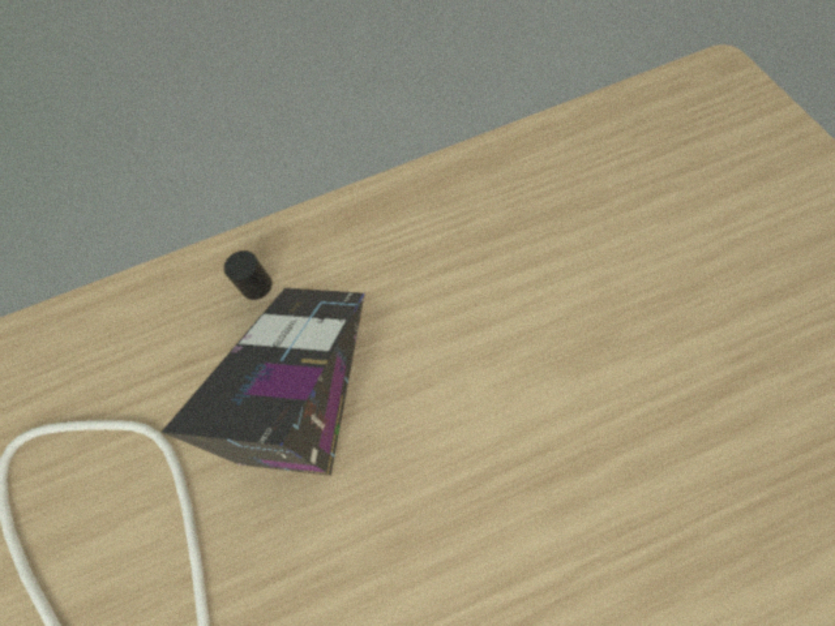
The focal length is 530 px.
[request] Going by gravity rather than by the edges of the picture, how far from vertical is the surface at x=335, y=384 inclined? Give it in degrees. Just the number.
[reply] 0
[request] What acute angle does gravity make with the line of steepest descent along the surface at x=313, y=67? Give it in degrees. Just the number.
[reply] 90
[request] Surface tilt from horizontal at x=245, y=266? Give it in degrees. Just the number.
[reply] 1
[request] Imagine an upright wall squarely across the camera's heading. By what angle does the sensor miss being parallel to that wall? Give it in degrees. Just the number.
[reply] 64
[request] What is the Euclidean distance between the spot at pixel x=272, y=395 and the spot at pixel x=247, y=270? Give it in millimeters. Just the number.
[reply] 106
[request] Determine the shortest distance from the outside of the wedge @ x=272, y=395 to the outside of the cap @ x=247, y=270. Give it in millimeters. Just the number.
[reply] 9
